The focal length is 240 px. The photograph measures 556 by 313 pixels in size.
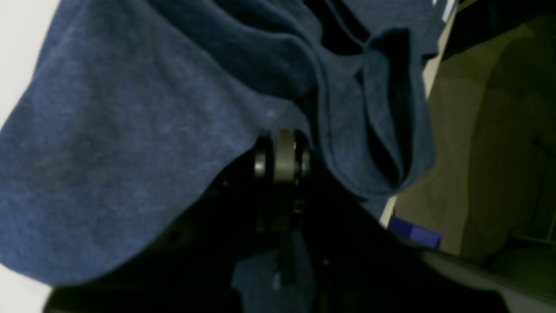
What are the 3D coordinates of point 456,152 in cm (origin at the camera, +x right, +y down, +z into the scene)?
(68.9, -2.5, 93.1)

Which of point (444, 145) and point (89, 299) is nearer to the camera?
point (89, 299)

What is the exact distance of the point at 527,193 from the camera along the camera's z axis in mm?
1018

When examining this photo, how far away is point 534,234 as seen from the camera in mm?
1028

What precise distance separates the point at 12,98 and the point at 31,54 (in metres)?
0.028

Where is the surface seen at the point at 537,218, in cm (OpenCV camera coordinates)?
(113.7, 26.8, 103.1)

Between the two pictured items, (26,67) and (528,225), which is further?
(528,225)

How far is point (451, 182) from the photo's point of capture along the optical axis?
0.930 metres

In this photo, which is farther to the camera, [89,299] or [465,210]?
[465,210]

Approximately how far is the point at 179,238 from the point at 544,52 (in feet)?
5.325

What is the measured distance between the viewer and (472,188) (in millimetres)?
953

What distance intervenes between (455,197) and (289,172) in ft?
3.605

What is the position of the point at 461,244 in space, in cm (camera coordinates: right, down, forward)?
(72.3, 34.4, 94.6)

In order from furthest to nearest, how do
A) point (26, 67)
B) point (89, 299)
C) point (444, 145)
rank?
point (444, 145) > point (26, 67) > point (89, 299)

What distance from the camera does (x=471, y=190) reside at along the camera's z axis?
95.2 cm

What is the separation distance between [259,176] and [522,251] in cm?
145.7

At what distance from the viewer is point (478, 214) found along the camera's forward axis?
37.85 inches

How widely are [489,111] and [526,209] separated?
47.4cm

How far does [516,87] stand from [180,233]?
56.31 inches

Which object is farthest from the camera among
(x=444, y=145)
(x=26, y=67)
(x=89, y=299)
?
(x=444, y=145)

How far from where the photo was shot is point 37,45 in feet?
0.449

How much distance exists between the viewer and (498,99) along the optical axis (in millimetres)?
975

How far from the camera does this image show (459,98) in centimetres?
93.1
